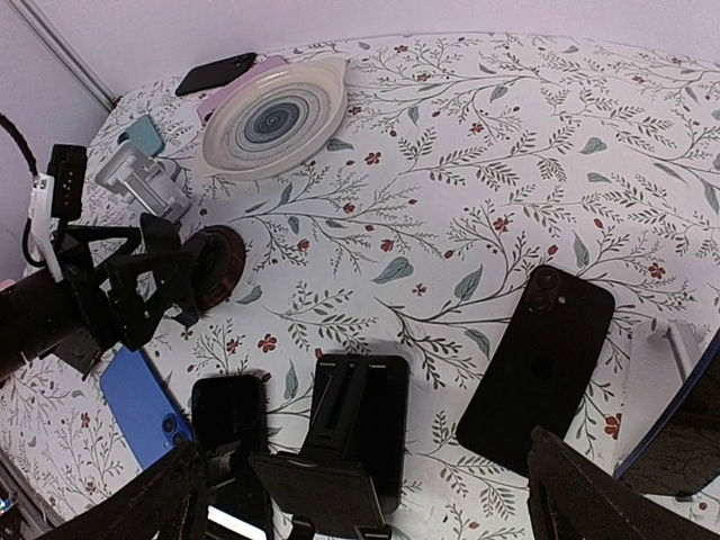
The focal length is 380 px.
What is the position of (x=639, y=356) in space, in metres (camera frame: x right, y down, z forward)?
(0.199, 0.063, 0.219)

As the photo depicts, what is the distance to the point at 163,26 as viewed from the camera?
49.7 cm

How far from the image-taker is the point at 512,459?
0.218m

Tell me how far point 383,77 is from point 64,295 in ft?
1.313

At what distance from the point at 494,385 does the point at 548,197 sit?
16.5 centimetres

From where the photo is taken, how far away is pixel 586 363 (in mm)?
228

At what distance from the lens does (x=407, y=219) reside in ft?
1.068

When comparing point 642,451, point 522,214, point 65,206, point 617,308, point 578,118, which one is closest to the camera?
point 642,451

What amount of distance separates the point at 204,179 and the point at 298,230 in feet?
0.552

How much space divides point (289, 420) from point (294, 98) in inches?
14.12

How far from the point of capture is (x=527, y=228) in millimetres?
291

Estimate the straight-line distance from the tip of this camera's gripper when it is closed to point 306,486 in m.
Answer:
0.115

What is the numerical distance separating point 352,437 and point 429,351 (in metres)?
0.082

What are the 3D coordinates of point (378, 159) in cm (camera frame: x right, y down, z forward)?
(1.7, -10.6, 36.5)

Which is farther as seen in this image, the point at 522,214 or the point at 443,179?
the point at 443,179

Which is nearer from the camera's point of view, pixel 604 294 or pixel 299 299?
pixel 604 294

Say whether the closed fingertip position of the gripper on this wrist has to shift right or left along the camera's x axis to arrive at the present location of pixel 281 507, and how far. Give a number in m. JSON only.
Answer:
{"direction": "left", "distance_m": 0.052}

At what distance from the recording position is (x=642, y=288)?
0.794ft

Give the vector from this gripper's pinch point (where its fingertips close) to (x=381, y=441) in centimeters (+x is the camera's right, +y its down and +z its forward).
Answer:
(1.3, 6.6, 15.0)

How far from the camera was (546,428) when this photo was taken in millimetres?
220

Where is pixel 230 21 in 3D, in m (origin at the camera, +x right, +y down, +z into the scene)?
(-0.202, -0.377, 0.482)

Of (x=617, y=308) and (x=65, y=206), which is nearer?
(x=65, y=206)

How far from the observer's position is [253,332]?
31.9 cm

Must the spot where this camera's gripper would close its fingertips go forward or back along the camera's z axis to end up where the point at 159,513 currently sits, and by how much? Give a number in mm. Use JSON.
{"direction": "back", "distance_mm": 25}

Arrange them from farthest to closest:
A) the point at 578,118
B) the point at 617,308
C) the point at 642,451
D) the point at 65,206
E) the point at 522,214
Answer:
1. the point at 578,118
2. the point at 522,214
3. the point at 617,308
4. the point at 65,206
5. the point at 642,451

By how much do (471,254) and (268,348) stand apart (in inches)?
7.19

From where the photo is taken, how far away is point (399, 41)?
0.449 meters
